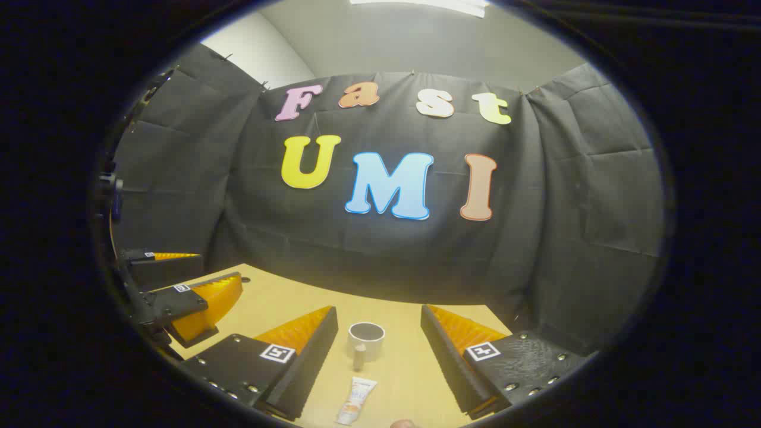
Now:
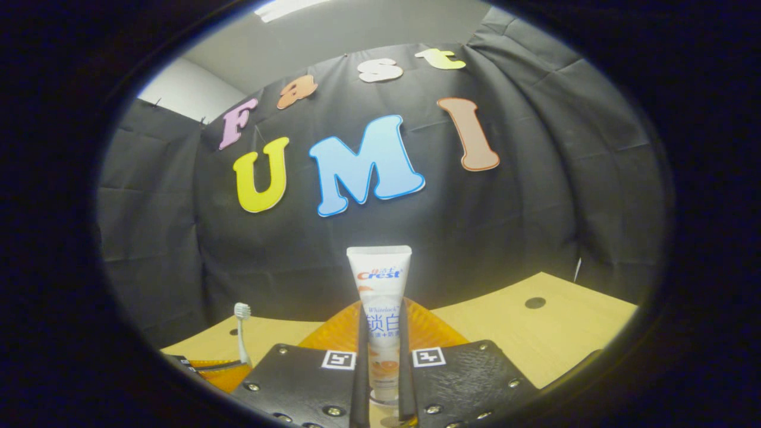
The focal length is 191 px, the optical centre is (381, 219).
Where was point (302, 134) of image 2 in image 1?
[352, 138]
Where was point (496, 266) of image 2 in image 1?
[452, 287]
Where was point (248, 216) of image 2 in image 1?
[285, 187]
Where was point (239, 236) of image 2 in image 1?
[271, 203]
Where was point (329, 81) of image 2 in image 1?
[390, 97]
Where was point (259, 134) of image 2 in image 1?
[316, 122]
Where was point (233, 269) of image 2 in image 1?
[254, 227]
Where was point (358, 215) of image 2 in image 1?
[373, 220]
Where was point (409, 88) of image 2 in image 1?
[451, 131]
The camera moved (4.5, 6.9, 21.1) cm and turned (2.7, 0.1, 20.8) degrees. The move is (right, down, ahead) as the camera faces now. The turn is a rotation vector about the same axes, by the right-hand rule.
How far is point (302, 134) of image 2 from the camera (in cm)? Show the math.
Match in image 1: (352, 138)
Lens distortion: too large to triangulate
Estimated depth ≈ 63.1 cm
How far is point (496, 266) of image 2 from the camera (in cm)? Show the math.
Match in image 1: (452, 287)
Lens distortion: too large to triangulate
Estimated depth ≈ 50.4 cm
